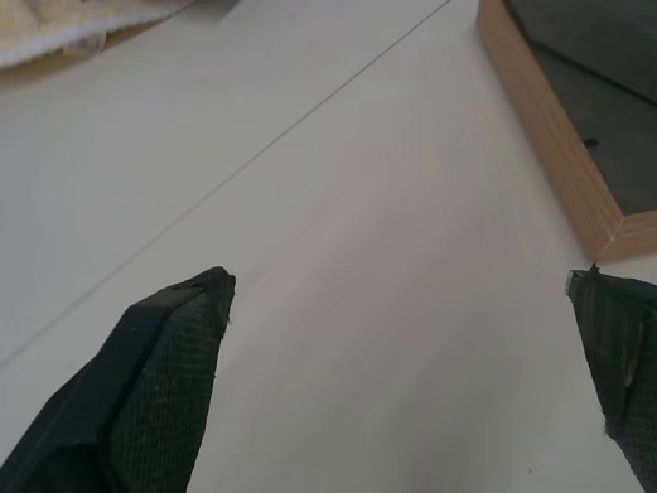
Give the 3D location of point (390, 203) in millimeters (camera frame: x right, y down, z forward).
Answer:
(27, -19, 214)

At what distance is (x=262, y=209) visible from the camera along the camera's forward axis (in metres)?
0.221

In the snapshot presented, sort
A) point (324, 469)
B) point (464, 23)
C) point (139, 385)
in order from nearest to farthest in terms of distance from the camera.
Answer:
point (139, 385) < point (324, 469) < point (464, 23)

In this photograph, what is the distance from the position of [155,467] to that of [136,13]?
304 millimetres

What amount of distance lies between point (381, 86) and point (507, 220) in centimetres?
9.9

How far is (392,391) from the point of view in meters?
0.174

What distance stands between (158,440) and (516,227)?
0.547ft

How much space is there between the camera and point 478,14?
0.870 ft

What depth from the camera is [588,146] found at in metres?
0.199

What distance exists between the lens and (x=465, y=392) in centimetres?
17.4

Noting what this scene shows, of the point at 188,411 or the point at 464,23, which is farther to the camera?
the point at 464,23

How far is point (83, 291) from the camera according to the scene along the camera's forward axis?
0.685 feet

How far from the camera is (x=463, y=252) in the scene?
0.198 meters

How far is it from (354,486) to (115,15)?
0.936 feet

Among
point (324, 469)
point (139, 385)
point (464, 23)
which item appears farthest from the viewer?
point (464, 23)

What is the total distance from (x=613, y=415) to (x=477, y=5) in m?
0.264

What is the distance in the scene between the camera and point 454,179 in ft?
0.706

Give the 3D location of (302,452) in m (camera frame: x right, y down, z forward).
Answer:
(-0.009, 0.068, 0.165)

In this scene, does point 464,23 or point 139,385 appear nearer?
point 139,385

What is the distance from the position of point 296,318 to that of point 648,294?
13.5cm

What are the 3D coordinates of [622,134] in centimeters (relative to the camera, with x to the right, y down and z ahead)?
(12.3, -4.7, 20.0)

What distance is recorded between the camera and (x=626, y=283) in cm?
8.2
